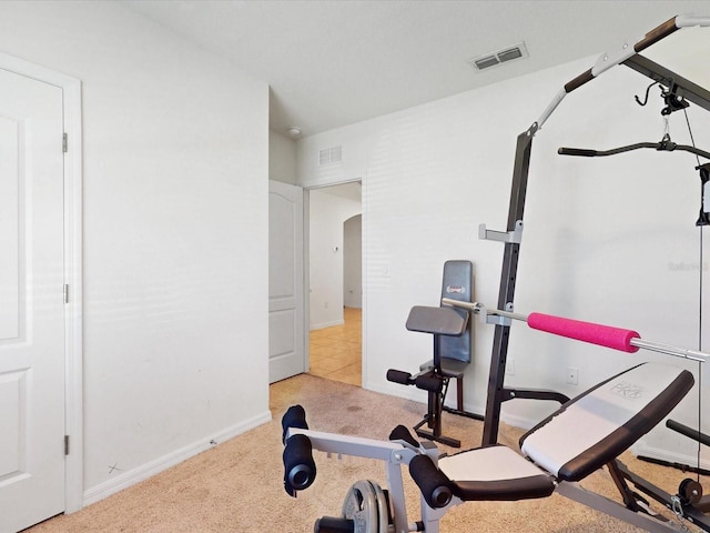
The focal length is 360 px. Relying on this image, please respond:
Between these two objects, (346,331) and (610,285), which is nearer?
(610,285)

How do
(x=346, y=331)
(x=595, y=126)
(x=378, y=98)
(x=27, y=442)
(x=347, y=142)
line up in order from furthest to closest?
(x=346, y=331), (x=347, y=142), (x=378, y=98), (x=595, y=126), (x=27, y=442)

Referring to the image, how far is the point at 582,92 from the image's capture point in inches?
95.4

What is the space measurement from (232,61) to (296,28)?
2.06ft

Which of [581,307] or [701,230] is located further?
[581,307]

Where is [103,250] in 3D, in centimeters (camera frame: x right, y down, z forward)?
(-130, -8, 188)

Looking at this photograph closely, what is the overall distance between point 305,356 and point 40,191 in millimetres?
2850

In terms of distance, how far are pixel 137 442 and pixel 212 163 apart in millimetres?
1718

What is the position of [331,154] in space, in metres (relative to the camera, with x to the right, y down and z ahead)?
(-0.24, -1.14, 3.71)

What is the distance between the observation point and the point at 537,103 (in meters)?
2.59

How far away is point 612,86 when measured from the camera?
2322 millimetres

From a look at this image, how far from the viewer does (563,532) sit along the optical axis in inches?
62.9

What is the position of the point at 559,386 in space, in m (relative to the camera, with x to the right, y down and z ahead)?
(1.42, 0.83, 2.52)

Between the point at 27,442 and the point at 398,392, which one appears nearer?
the point at 27,442

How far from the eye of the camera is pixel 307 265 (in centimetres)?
403

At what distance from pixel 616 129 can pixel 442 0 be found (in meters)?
1.38

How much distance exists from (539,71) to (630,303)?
169cm

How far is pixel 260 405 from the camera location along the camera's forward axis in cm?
273

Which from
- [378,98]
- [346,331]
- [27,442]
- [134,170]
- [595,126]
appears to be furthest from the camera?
[346,331]

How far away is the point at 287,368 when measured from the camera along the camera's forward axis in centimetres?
381

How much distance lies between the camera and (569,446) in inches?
49.3

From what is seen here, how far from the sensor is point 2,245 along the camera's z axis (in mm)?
1575

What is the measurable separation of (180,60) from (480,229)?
6.73 feet
